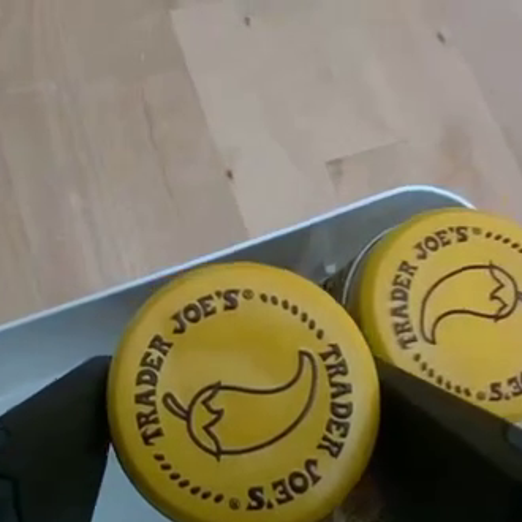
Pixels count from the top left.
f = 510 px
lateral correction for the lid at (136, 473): left
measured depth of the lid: 8.4 centimetres
